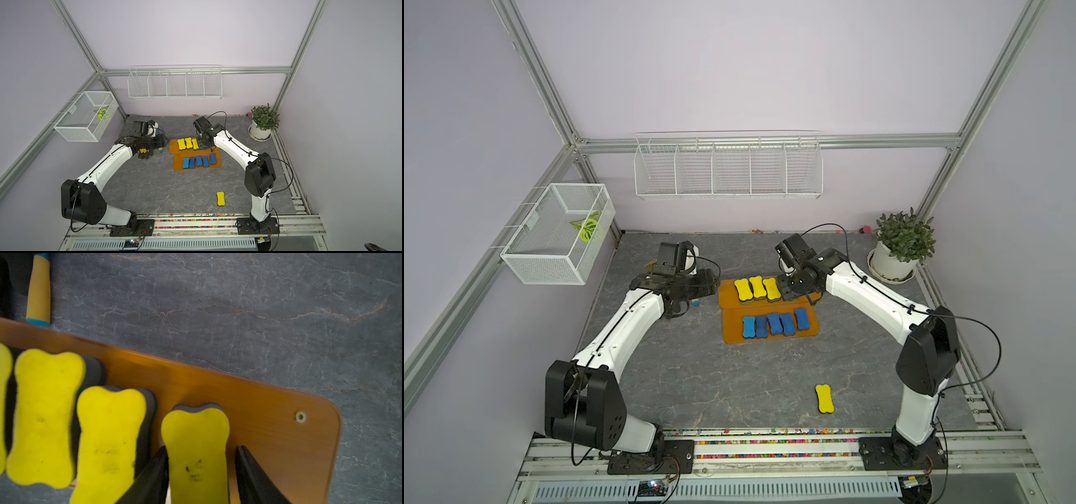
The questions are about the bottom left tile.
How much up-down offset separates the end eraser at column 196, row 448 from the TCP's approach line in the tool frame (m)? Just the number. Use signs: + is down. -0.020
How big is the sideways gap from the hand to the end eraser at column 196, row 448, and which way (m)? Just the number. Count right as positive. -0.003
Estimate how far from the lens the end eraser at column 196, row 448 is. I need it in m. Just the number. 0.077
